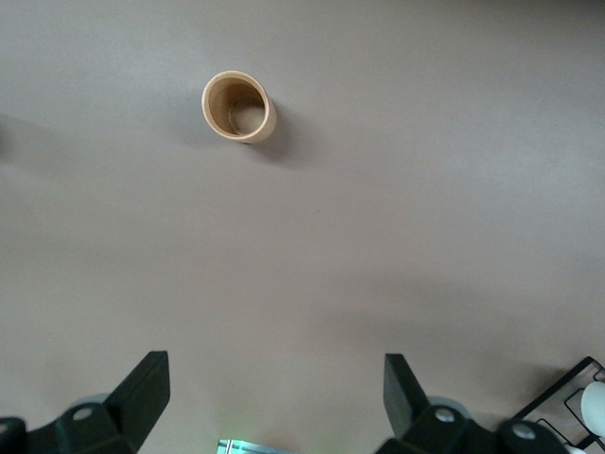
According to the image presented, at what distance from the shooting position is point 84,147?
0.574 metres

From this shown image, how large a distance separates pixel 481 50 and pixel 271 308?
515mm

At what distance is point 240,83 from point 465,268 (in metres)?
0.446

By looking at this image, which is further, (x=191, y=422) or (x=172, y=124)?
(x=191, y=422)

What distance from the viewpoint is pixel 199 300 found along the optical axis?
2.028 ft

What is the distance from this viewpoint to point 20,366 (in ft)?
2.121

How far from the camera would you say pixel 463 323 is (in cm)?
61.6

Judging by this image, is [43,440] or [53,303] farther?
[53,303]

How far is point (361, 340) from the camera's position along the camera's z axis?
0.626 m

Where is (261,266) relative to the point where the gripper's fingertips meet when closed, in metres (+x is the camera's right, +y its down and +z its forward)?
(-0.061, 0.002, 0.442)

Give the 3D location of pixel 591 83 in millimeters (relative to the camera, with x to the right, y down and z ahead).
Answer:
(423, -214, 536)

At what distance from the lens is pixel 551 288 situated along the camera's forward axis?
0.600m

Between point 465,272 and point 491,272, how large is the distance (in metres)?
0.042

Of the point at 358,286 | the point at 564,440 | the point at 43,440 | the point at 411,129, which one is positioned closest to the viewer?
the point at 43,440

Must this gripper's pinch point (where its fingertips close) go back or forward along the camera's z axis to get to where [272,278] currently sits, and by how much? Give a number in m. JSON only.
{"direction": "forward", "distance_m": 0.445}

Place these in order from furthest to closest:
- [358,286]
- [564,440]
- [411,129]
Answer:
[564,440], [358,286], [411,129]

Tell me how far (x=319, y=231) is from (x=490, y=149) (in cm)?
29.3

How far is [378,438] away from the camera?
2.165 ft

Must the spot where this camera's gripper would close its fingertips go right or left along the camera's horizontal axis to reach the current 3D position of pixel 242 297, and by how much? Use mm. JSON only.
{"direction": "left", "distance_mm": 94}

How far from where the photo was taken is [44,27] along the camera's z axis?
543 mm

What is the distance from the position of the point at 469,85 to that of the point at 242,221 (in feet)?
1.328

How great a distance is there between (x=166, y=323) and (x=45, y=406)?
0.287 meters

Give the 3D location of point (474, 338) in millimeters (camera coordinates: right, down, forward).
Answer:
(288, 187, 620)

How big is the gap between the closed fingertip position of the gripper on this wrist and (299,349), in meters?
0.491

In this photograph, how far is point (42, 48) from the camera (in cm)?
54.8

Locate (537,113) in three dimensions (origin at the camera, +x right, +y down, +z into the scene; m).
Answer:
(0.351, -0.175, 0.547)

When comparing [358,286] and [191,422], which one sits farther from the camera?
[191,422]
